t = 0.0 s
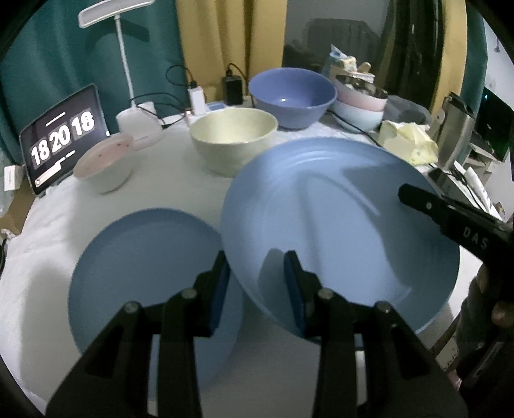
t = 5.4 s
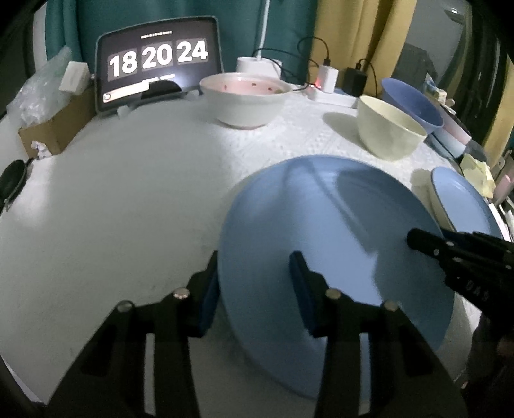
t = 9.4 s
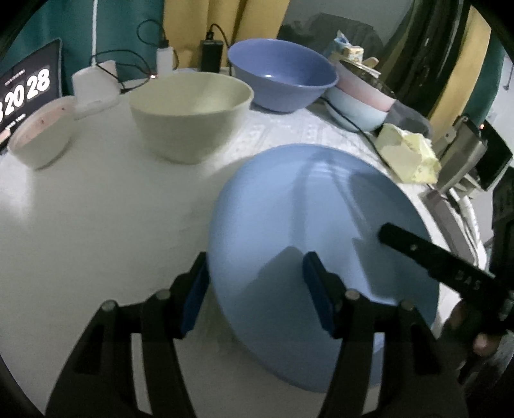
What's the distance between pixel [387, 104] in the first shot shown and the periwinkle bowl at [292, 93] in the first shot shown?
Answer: It's about 26 cm.
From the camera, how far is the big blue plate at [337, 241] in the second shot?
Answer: Depth: 14 cm.
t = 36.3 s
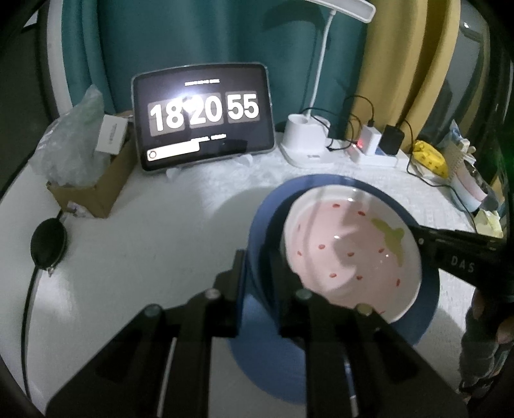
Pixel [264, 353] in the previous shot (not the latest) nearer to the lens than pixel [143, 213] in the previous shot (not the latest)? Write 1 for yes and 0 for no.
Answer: 1
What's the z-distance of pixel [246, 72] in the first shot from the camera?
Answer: It's 41 cm away.
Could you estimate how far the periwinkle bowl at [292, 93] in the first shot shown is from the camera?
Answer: Roughly 38 cm.
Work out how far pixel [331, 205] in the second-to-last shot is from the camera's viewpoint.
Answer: I'd say 16 cm.
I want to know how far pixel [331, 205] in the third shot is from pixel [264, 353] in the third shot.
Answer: Looks like 13 cm.
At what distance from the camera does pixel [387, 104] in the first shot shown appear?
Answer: It's roughly 37 cm from the lens.
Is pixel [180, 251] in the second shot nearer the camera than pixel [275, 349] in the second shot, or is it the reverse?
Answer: Looks like pixel [275, 349] in the second shot.
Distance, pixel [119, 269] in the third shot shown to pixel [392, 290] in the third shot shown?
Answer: Roughly 21 cm.
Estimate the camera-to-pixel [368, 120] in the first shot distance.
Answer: Estimated at 31 cm.
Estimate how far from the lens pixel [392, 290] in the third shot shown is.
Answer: Depth: 12 cm.
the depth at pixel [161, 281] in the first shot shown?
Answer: About 17 cm.
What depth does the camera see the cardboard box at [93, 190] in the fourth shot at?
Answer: 20 cm or so.
